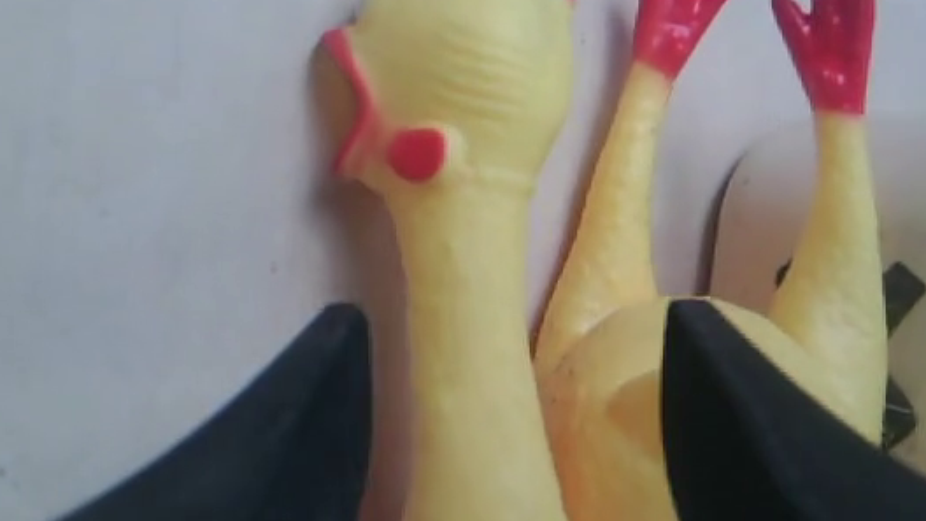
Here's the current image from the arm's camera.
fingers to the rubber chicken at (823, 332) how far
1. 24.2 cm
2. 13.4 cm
2. 13.4 cm

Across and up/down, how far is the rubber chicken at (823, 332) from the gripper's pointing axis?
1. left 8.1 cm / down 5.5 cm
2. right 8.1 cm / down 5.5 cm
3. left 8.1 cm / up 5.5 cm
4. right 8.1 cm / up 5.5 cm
2. right 8.1 cm / down 5.5 cm

